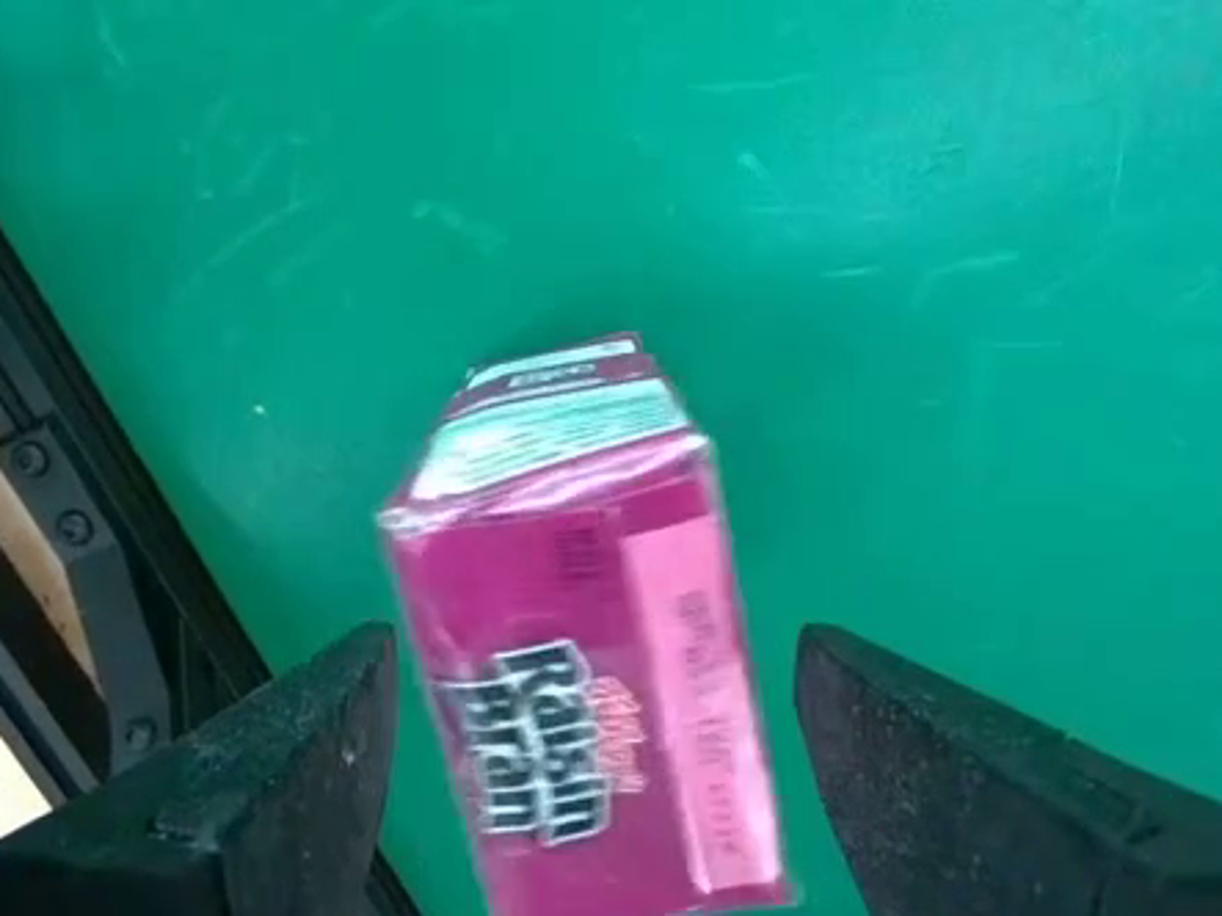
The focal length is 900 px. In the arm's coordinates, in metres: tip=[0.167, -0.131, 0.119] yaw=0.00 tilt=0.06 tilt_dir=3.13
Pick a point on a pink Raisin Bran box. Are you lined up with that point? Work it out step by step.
Pink Raisin Bran box: at (550, 522)
Going straight down, the gripper lands at: (600, 660)
Offset right in the picture: about -0.006 m
Offset up in the picture: about 0.019 m
Picture right, in the arm's axes = (cos(yaw), sin(yaw)) = (cos(0.00), sin(0.00)) = (1.000, 0.000)
Picture up, in the arm's axes = (-sin(yaw), cos(yaw)) = (0.000, 1.000)
Move = offset right * picture right + offset up * picture up = -0.006 * (1.000, 0.000) + 0.019 * (0.000, 1.000) = (-0.006, 0.019) m
Target = tip + move = (0.167, -0.131) + (-0.006, 0.019) = (0.161, -0.112) m
Length of the move = sqrt((-0.006)^2 + 0.019^2) = 0.01992 m
Lined up (within 0.02 m)? 0.01992 < 0.02, so yes
